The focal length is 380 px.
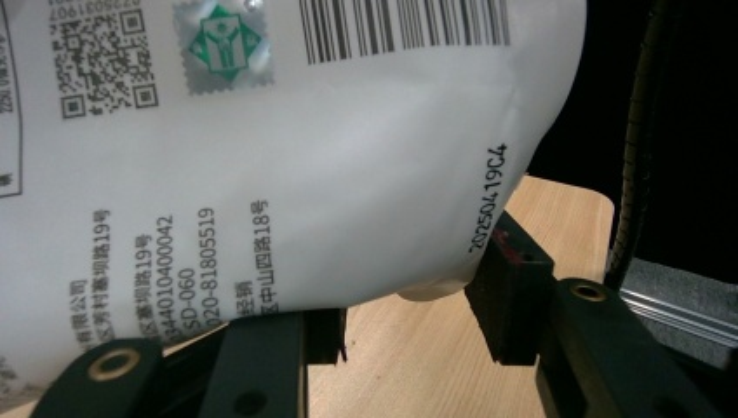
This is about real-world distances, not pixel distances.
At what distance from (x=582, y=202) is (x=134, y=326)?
36.4 cm

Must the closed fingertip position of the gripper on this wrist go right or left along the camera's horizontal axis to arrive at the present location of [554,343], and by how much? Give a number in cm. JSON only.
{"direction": "right", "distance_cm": 2.6}

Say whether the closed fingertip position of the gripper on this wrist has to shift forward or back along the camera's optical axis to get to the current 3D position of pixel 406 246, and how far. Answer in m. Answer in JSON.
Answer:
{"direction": "back", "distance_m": 0.047}

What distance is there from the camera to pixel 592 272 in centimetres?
26.6

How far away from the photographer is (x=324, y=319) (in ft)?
0.24

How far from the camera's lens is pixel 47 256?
2.38 inches

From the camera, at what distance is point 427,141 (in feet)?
0.20

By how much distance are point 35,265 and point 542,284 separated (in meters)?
0.09

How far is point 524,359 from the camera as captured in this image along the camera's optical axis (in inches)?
3.08

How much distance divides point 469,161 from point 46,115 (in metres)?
0.07

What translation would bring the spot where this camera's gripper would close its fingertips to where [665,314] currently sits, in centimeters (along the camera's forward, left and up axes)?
(90.8, -79.9, -27.8)

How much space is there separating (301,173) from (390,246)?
20mm

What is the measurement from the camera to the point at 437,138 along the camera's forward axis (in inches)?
2.45

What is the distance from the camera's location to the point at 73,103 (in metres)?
0.06

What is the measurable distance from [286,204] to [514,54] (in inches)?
1.78

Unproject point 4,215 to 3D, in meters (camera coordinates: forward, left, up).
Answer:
(0.061, 0.059, -0.001)

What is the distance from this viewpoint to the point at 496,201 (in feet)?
0.23

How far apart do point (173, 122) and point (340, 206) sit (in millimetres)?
31

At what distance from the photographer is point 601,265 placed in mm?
271

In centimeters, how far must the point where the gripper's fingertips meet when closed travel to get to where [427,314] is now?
13.9

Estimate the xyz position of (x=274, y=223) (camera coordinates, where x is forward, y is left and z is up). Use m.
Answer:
(0.061, 0.015, -0.002)

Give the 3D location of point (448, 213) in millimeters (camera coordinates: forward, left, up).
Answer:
(67, -14, -1)
